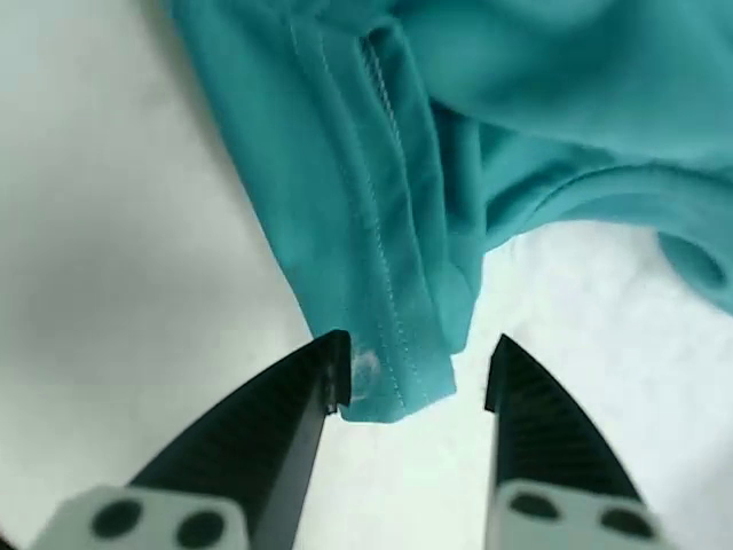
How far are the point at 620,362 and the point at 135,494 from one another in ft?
0.499

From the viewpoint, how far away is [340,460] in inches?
7.13

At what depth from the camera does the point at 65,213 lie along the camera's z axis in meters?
0.159

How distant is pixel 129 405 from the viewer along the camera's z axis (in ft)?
0.574

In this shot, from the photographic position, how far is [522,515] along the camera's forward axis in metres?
0.072

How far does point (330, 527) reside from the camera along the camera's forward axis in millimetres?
188

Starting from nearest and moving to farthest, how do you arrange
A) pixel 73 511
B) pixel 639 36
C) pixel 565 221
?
pixel 73 511 < pixel 639 36 < pixel 565 221

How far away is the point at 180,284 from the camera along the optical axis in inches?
6.50

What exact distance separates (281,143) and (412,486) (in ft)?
0.410

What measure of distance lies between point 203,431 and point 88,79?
114mm

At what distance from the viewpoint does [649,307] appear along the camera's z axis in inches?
6.64

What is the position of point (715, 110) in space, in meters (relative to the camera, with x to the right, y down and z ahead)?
(0.093, -0.046, 0.143)

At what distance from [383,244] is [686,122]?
91 mm

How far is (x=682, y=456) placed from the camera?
0.182 m

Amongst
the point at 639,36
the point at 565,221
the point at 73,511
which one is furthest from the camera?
the point at 565,221

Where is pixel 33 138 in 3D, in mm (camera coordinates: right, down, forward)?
(-102, -41, 153)

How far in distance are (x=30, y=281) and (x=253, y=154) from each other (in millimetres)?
85

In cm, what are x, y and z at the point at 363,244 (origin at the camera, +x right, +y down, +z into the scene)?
(-0.4, -0.9, 15.1)

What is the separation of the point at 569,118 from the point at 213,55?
0.098 metres

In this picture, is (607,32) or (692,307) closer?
(607,32)

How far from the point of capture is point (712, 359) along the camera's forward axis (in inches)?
6.82

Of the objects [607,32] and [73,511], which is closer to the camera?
[73,511]

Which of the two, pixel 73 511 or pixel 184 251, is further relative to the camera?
pixel 184 251
